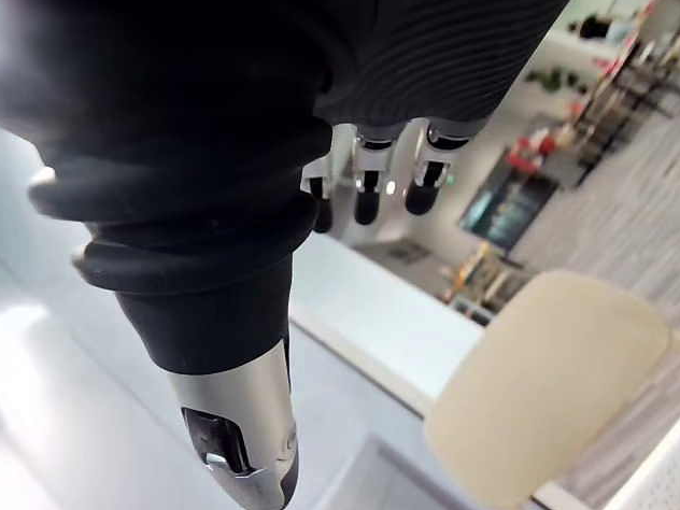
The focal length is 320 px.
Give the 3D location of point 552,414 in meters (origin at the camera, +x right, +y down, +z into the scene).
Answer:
(0.336, 0.253, 0.515)

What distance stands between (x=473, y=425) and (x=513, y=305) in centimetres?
22.5

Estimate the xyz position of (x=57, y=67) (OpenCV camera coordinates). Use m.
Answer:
(-0.037, -0.025, 0.042)

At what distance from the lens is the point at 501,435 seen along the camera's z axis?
54.6 centimetres

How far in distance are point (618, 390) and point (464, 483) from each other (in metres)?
0.285

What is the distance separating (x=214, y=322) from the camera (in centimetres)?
6.7

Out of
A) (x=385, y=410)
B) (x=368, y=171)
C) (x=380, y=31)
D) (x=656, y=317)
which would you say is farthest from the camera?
(x=385, y=410)

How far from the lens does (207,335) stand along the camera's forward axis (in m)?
0.067

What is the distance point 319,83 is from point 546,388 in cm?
62.6

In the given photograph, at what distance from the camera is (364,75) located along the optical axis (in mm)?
74

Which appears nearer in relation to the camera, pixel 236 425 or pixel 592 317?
pixel 236 425

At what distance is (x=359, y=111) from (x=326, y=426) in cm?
87.5

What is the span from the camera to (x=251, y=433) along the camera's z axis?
80 mm

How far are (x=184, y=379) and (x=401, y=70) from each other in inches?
3.35

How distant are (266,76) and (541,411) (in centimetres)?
64.3

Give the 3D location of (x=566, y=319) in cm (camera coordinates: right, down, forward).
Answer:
(36.6, 10.4, 53.4)

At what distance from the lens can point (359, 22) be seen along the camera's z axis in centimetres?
6.2

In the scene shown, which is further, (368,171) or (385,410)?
(385,410)

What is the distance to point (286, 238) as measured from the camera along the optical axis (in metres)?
0.067

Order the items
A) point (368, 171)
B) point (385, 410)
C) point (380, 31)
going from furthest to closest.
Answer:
point (385, 410) → point (368, 171) → point (380, 31)

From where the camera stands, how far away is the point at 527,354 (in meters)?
0.555

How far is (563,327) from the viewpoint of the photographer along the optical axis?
0.532 metres

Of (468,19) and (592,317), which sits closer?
(468,19)
